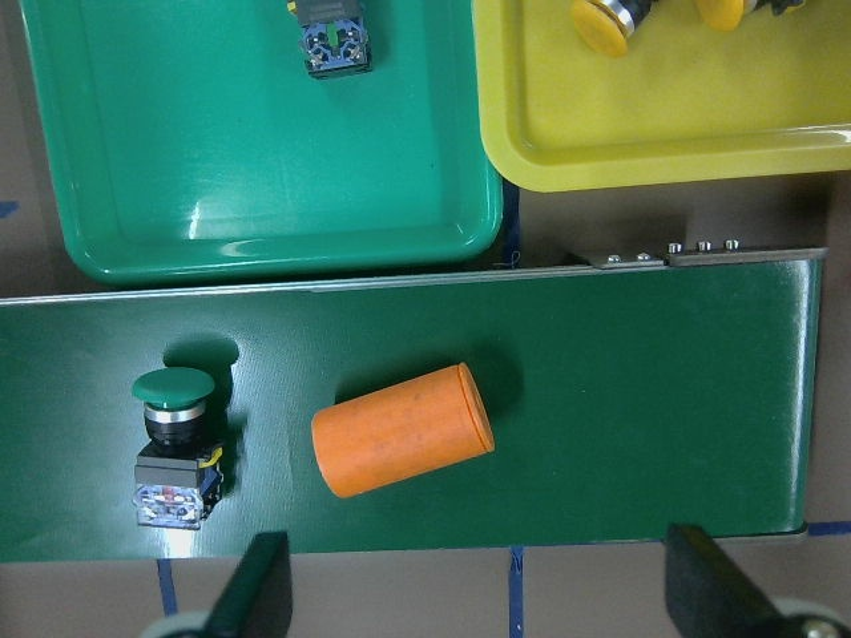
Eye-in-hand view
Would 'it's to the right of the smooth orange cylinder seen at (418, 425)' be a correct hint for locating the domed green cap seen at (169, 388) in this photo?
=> no
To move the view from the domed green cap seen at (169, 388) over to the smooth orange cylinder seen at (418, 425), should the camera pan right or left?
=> right
